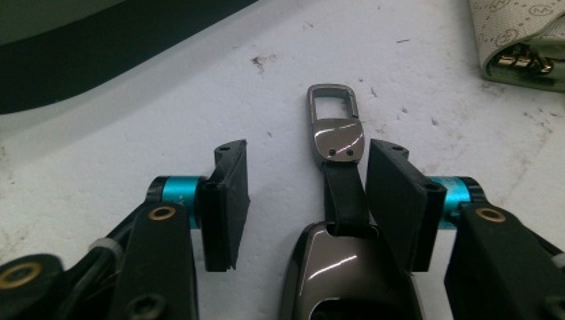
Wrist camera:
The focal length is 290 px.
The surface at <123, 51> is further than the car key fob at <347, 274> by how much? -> 0.055 m
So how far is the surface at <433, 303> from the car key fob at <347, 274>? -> 0.042 m
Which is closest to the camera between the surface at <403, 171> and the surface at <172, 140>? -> the surface at <403, 171>
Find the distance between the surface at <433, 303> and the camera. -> 0.092 m
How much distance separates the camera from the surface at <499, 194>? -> 0.113 m
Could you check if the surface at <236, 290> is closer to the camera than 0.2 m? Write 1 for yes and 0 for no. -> 1
